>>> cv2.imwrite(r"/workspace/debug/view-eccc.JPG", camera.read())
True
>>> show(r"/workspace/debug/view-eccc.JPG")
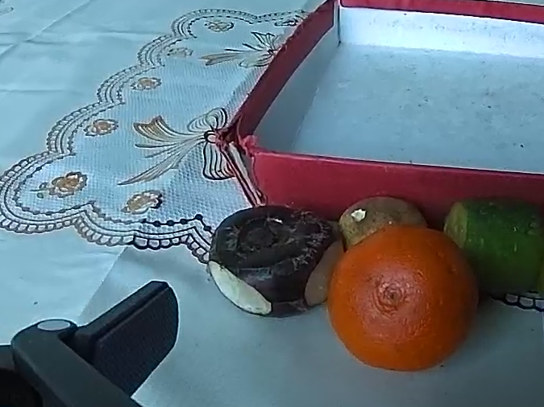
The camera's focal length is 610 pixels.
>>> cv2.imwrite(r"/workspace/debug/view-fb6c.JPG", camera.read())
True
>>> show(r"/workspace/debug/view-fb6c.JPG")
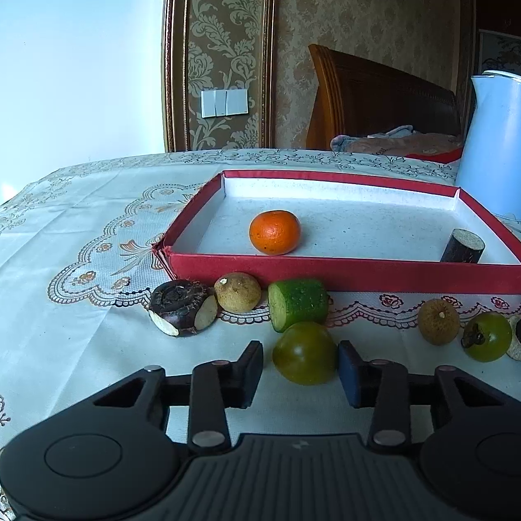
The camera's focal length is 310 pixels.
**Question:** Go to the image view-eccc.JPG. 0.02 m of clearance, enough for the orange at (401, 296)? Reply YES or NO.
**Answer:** NO

